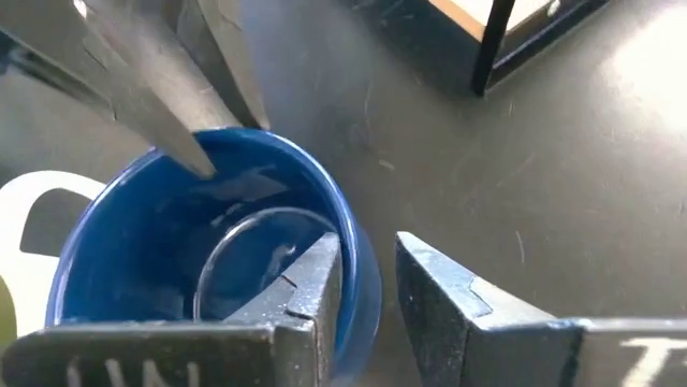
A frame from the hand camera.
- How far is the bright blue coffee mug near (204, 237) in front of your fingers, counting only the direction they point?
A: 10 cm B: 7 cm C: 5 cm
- C
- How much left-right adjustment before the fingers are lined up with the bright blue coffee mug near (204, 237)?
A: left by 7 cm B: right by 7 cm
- A
